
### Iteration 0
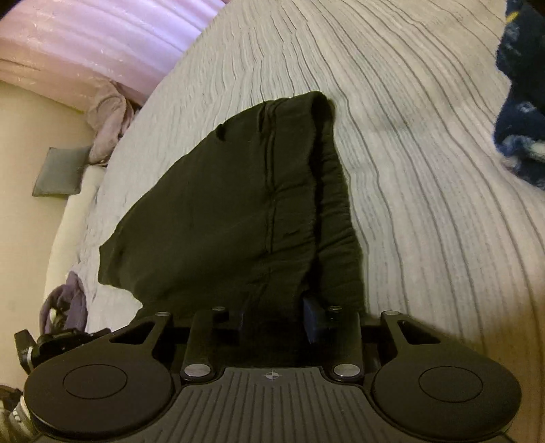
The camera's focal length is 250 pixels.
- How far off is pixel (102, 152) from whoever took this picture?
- 133.4 centimetres.
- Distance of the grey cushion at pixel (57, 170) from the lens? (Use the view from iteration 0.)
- 120.2 centimetres.
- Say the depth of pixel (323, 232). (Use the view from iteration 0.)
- 14.2 centimetres.

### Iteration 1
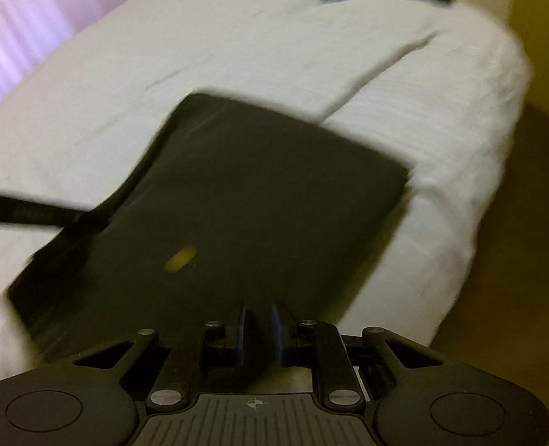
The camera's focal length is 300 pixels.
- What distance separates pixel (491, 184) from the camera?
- 26.5 centimetres.
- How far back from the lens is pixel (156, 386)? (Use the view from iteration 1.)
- 5.9 centimetres.
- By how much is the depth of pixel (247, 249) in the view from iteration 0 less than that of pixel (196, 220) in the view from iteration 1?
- 3.9 centimetres.
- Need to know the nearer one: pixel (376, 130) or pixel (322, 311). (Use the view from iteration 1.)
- Pixel (322, 311).
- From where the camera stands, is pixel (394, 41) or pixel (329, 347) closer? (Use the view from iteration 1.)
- Pixel (329, 347).
